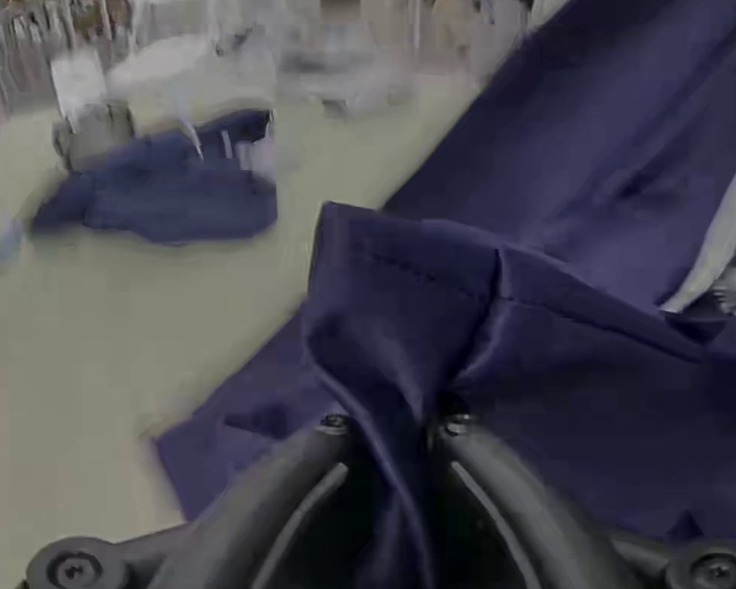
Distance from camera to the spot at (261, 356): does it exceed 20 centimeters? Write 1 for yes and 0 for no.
1
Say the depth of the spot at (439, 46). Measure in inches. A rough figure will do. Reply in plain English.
The distance between the lens and the spot at (439, 46) is 109 inches.
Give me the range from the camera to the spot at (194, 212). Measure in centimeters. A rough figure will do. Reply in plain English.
Looking through the camera, the spot at (194, 212) is about 47 centimeters away.
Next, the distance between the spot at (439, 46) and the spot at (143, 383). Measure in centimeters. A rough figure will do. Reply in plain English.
As the crow flies, the spot at (439, 46) to the spot at (143, 383) is 314 centimeters.
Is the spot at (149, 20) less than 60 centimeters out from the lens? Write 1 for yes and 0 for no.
0
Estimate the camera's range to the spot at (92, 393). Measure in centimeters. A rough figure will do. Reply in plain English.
The spot at (92, 393) has a depth from the camera of 34 centimeters.
